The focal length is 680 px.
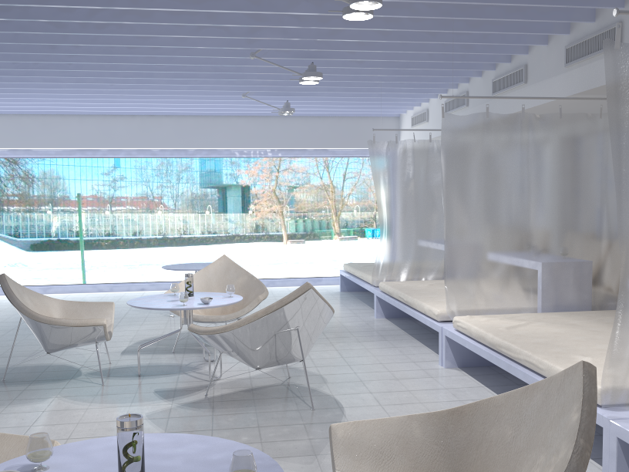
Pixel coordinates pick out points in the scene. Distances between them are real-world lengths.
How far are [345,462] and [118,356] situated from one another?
3734 mm

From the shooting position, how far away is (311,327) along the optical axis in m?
4.21

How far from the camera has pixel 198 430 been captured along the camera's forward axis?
3684 mm

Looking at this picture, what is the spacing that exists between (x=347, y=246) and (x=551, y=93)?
6.64 meters

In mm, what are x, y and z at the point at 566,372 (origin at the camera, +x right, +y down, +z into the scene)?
(744, 403, 1990)

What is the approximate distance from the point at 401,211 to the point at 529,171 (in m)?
2.27

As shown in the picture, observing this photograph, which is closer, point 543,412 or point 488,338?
point 543,412

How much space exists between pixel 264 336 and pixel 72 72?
3.96 meters

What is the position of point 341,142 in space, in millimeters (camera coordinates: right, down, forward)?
(396, -1350, 9909)

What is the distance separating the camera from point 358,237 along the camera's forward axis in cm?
1182

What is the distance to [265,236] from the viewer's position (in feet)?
38.1

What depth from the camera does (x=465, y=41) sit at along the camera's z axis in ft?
17.6

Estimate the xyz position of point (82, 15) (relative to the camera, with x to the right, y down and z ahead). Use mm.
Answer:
(-1550, -1472, 4654)

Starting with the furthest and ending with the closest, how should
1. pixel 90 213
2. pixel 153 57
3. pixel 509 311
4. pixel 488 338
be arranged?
pixel 90 213
pixel 153 57
pixel 509 311
pixel 488 338

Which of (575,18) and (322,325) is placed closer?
(322,325)

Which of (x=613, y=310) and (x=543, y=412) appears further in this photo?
(x=613, y=310)

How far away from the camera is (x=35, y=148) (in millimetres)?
9365

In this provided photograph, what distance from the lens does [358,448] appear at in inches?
88.9

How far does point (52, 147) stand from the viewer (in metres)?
9.37

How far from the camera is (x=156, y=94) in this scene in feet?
25.6

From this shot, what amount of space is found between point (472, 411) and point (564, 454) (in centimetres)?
54

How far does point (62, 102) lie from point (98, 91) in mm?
889

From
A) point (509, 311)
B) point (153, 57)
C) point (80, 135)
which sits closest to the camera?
point (509, 311)
